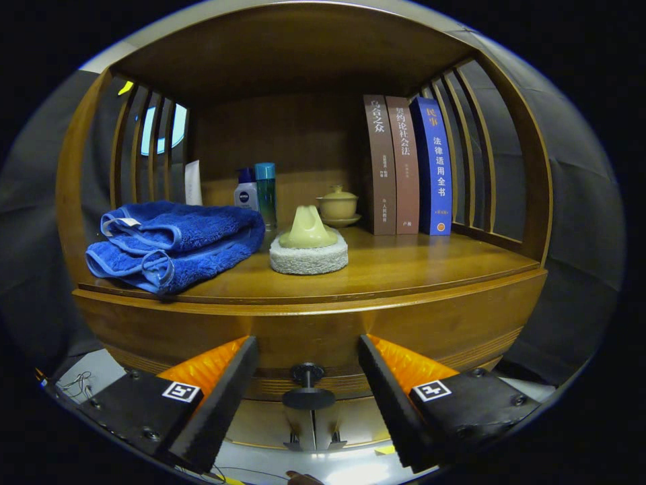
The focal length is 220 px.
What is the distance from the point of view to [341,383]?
0.448 feet

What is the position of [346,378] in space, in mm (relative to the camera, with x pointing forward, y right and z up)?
(136, 20, -117)

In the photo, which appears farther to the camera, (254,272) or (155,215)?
(155,215)

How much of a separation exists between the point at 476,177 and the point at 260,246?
0.352 meters

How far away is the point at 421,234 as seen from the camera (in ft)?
1.046

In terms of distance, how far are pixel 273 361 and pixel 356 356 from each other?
58mm

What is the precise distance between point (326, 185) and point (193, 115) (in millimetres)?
392

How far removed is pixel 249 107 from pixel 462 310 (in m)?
0.568

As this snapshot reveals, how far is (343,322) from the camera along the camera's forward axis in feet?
0.420

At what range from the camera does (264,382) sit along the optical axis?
0.133m

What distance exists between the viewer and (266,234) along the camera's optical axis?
0.357 metres

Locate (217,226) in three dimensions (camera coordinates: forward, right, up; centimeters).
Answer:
(19.8, -10.3, 1.9)

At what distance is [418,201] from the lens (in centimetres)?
31.9

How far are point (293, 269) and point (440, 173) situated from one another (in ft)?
0.917

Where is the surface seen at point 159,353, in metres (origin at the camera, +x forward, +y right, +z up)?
(0.125, -0.140, -0.109)

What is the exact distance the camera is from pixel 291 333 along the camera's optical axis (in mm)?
127

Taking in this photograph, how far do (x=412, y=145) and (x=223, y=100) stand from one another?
0.442 meters

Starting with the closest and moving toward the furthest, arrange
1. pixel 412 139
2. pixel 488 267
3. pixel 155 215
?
pixel 488 267 → pixel 155 215 → pixel 412 139

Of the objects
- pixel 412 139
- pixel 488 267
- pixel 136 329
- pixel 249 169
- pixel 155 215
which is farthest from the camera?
pixel 249 169

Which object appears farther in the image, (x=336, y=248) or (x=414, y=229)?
(x=414, y=229)

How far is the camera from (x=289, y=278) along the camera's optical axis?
6.78 inches

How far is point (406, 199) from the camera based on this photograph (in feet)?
1.047
